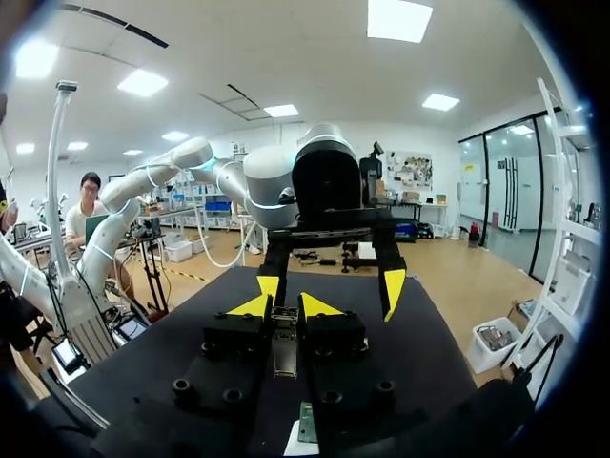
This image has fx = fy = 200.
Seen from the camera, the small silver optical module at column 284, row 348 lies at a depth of 0.09 metres.
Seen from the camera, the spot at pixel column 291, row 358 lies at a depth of 0.09 metres.
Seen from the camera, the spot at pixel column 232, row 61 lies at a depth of 1.73 metres.
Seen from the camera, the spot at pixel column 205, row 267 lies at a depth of 2.49 metres.
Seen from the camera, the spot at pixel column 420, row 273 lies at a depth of 2.04 metres.
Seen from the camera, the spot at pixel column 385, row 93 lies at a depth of 2.43 metres.
